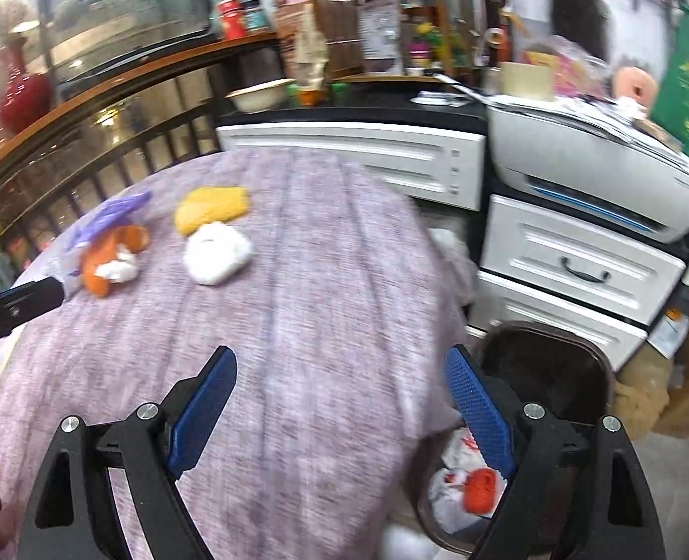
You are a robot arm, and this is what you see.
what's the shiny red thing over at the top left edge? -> a red vase
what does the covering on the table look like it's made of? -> fabric
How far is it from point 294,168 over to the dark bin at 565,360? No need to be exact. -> 48cm
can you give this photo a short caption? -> gripper over a table in a cluttered room
